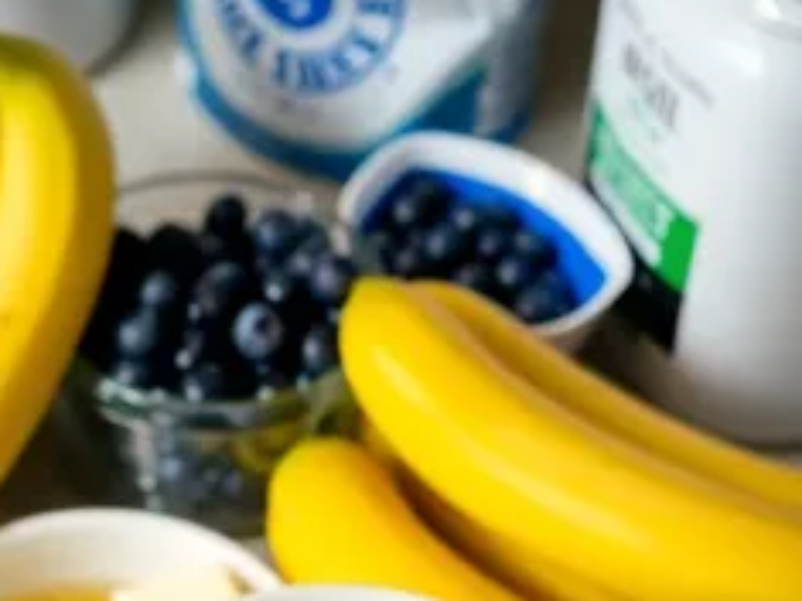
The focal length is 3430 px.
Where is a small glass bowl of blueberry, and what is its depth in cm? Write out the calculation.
Pixel: (209, 346)
Edge pixels: (155, 510), (261, 182)
Size in pixels = √((261 − 155)² + (510 − 182)²) = 345 px
Real size ≈ 8.8 cm
Depth = focal length × real size ÷ size in pixels = 3430 × 8.8 ÷ 345 = 87.5 cm
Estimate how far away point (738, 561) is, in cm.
79.7
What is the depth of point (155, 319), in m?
0.871
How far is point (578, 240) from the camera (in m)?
0.917
